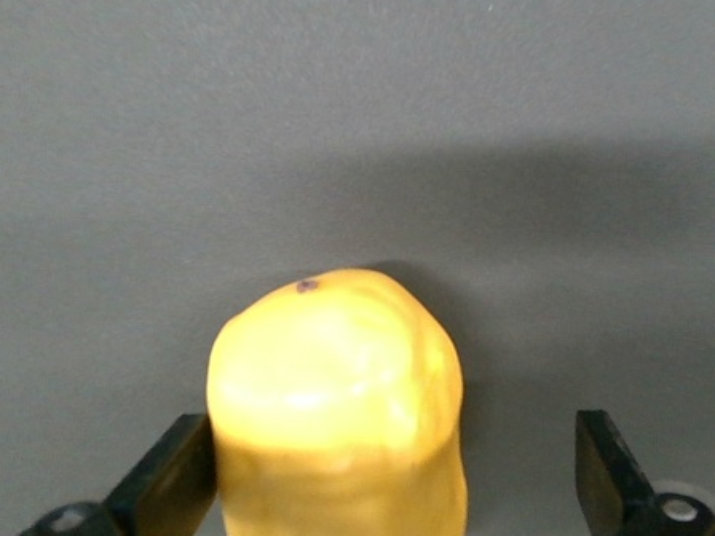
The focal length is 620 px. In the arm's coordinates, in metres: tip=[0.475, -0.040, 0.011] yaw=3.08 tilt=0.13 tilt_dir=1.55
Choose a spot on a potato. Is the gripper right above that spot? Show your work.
Potato: at (340, 428)
Going straight down, the gripper lands at: (397, 452)
Error right in the image ~ -0.010 m
Error up in the image ~ 0.024 m
Image right, in the arm's axes = (cos(yaw), sin(yaw)) = (cos(3.08), sin(3.08)) = (-0.998, 0.062)
Image up, in the arm's axes = (-sin(yaw), cos(yaw)) = (-0.062, -0.998)
Move = error right * image right + error up * image up = -0.010 * (-0.998, 0.062) + 0.024 * (-0.062, -0.998) = (0.008, -0.025) m
New position = tip + move = (0.475, -0.040) + (0.008, -0.025) = (0.483, -0.065) m
Length of the move = sqrt(0.008**2 + (-0.025)**2) = 0.026 m
Lined up (within 0.02 m)? 0.026 >= 0.02, so no
